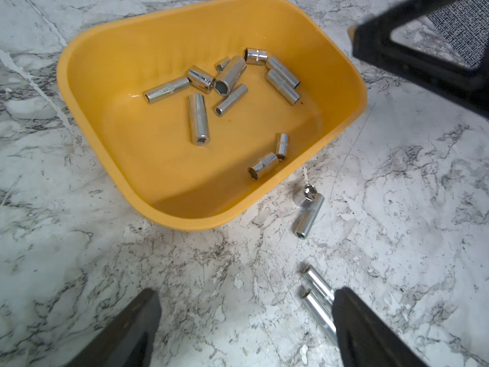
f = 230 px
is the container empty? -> no, there are several metal pieces inside it.
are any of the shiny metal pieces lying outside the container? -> yes, a few are
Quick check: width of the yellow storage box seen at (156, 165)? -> Roughly 157 mm
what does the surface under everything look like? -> it's a white and grey marble-patterned surface.
